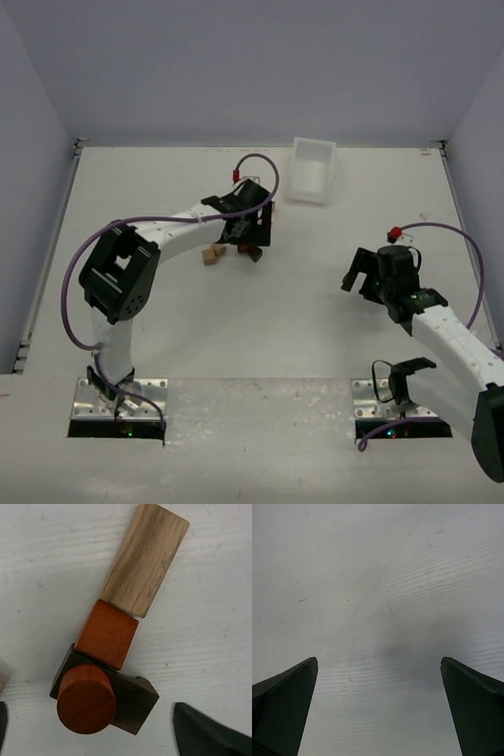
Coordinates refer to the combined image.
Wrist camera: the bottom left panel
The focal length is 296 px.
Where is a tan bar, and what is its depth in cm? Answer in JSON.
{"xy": [144, 556], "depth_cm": 16.9}
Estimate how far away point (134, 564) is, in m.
0.169
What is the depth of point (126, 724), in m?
0.182
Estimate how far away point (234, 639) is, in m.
0.204
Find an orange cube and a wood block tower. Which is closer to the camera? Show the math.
Orange cube: pixel (107, 634), depth ~ 17.6 cm
Wood block tower: pixel (85, 699), depth ~ 14.8 cm
Depths: 14.8 < 17.6
Closer to the camera: wood block tower
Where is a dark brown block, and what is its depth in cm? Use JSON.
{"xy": [135, 704], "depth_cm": 17.9}
